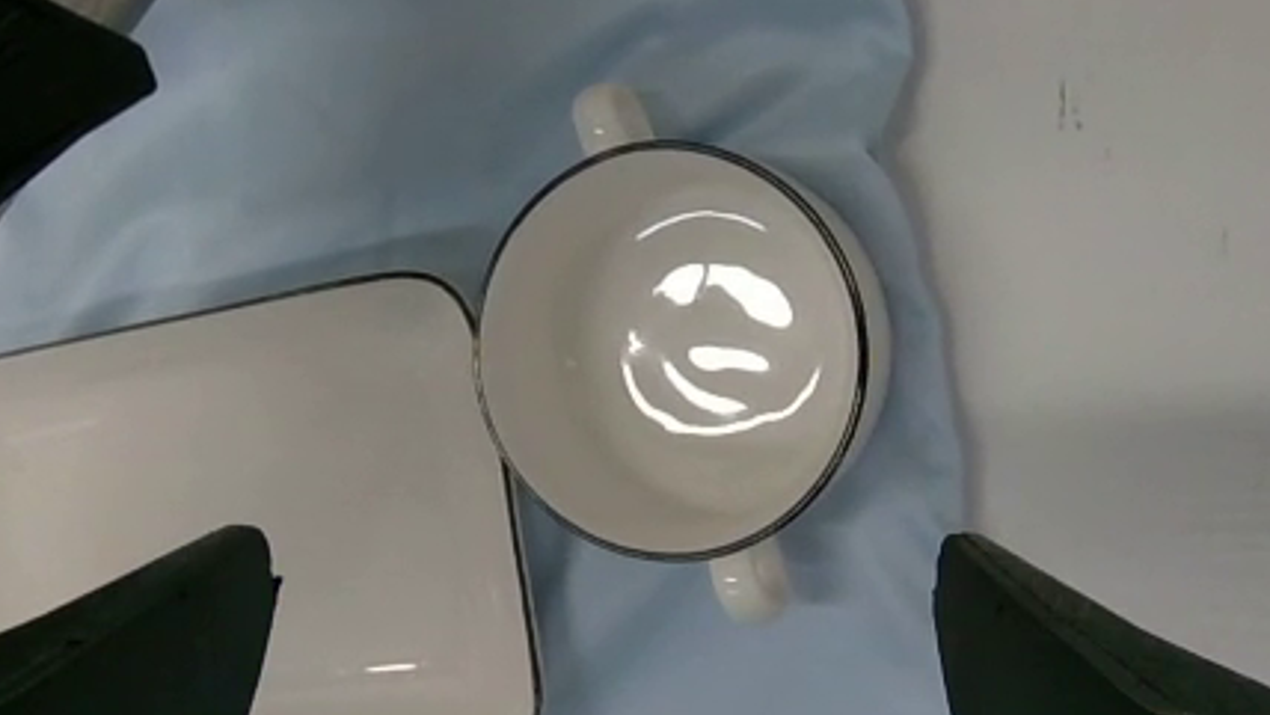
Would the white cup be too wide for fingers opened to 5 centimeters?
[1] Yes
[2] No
[1]
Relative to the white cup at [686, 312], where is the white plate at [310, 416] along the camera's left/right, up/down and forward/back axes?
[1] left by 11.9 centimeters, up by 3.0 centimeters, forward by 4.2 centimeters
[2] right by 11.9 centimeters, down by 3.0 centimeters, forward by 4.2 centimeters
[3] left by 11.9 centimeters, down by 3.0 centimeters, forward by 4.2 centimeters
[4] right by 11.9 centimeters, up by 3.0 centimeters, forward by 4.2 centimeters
[3]
